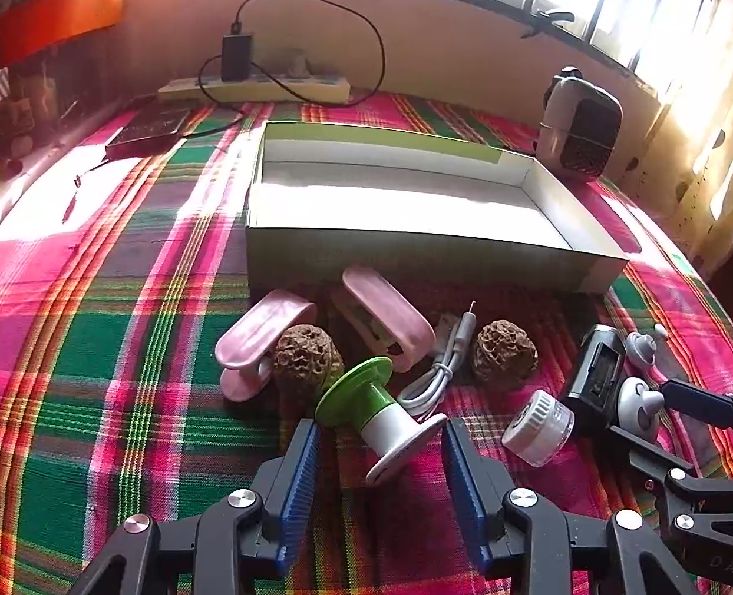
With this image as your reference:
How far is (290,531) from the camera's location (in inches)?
2.70

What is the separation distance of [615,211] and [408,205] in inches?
12.48

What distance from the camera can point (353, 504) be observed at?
0.109m

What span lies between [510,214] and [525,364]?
6.86 inches

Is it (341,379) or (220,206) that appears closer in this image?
(341,379)

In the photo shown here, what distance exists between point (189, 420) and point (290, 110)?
0.371 meters

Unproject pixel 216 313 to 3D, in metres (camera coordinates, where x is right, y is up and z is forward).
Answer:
(-0.069, -0.006, 0.158)

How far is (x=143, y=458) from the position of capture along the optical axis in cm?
10.5

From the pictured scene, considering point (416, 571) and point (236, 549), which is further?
point (416, 571)

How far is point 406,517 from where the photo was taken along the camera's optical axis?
4.25 inches

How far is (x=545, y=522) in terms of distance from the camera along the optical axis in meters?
0.061

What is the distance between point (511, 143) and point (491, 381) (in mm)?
441

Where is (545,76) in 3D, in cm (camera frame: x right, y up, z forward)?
(31.7, 41.5, 51.5)

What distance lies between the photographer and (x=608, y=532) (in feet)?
0.184

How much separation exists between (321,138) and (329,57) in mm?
339

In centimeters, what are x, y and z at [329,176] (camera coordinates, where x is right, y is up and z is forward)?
(-2.8, 9.1, 26.1)

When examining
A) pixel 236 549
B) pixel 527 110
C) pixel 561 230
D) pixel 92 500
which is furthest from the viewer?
pixel 527 110

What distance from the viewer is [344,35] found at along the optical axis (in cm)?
45.7

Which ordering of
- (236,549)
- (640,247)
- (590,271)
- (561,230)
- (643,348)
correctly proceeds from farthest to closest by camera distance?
(640,247)
(561,230)
(590,271)
(643,348)
(236,549)

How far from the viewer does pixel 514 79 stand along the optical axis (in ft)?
1.715

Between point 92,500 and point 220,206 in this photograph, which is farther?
point 220,206

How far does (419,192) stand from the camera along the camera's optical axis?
0.267 metres

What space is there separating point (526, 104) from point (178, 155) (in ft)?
1.922
